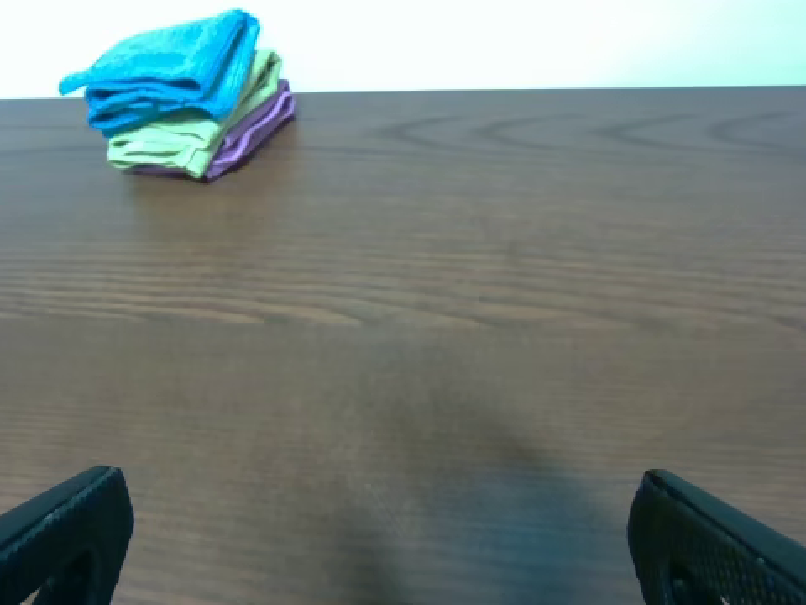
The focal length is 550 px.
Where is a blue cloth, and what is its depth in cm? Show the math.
Position in the image: (172, 69)
Endpoints: (86, 100), (250, 57)
Apparent span = sqrt((250 - 86)**2 + (100 - 57)**2) = 170 px
Physical span ~ 13.5 cm
Depth = focal length * physical span / apparent span = 550 * 13.5 / 170 = 43.7 cm
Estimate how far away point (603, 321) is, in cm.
31.9
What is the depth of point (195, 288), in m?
0.360
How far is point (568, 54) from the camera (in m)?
0.569
